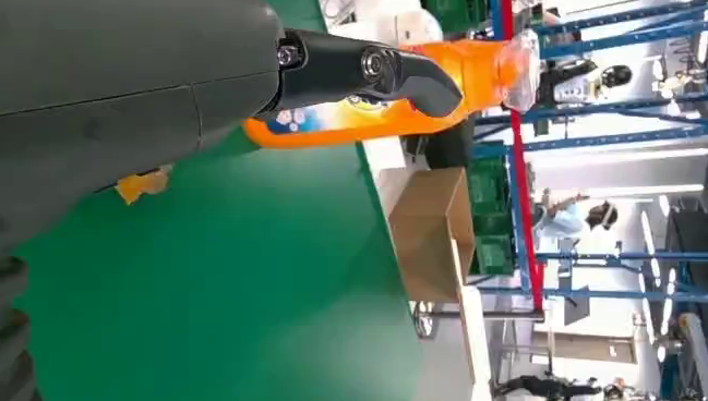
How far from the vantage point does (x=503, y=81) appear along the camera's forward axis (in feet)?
1.385

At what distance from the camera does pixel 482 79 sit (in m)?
0.423

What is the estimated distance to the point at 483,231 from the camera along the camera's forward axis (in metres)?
2.857

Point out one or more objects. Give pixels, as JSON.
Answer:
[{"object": "standing bottle", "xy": [408, 120]}]

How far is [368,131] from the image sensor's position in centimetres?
45.6
